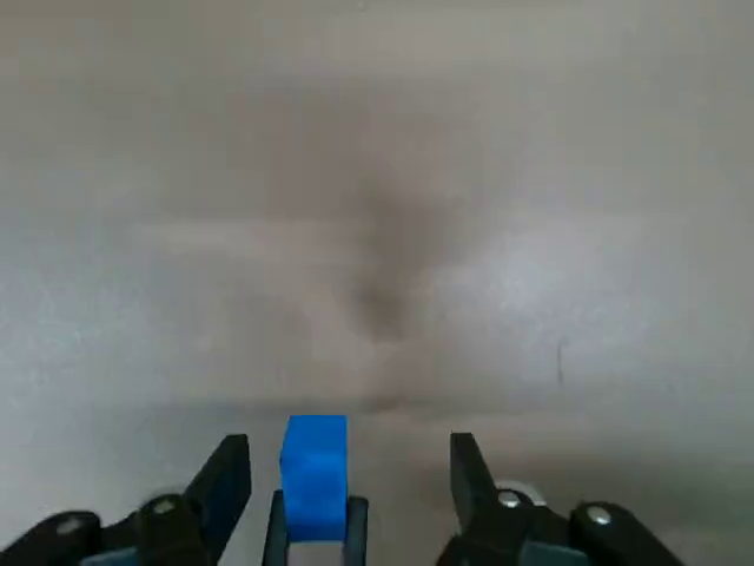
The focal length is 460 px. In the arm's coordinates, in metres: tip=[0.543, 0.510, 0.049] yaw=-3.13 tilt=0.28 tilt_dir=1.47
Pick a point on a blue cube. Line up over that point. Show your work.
Blue cube: at (315, 471)
Spot straight below the gripper: (353, 444)
Error right in the image ≈ -0.010 m
Error up in the image ≈ 0.007 m, after correcting for the viewing angle (in raw pixels, the point is below the landing spot)
Image right, in the arm's axes = (cos(yaw), sin(yaw)) = (cos(-3.13), sin(-3.13)) = (-1.000, -0.012)
Image up, in the arm's axes = (-sin(yaw), cos(yaw)) = (0.012, -1.000)
Move = error right * image right + error up * image up = -0.010 * (-1.000, -0.012) + 0.007 * (0.012, -1.000) = (0.010, -0.007) m
New position = tip + move = (0.543, 0.510) + (0.010, -0.007) = (0.553, 0.503) m
Length of the move = sqrt(0.010^2 + (-0.007)^2) = 0.012 m
Lined up already (within 0.02 m)? 0.012 < 0.02, so yes
